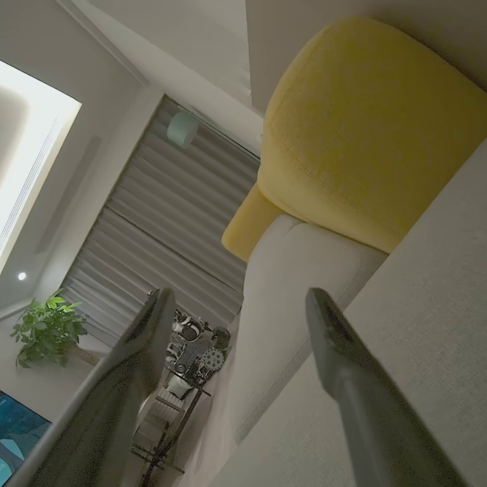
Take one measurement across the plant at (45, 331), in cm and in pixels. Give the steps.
Actual span ≈ 58.0 cm
Opposite edges: (22, 315), (69, 348)
Span in pixels = √((69 − 22)² + (348 − 315)²) = 57 px
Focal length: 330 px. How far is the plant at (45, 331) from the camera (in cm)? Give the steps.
Distance = focal length × actual span ÷ span in pixels = 330 × 58.0 ÷ 57 = 335.8 cm
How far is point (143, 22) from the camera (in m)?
1.765
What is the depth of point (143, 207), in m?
3.879
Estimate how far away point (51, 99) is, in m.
2.666
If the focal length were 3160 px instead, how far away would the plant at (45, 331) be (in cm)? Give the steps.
Distance = focal length × actual span ÷ span in pixels = 3160 × 58.0 ÷ 57 = 3215.4 cm
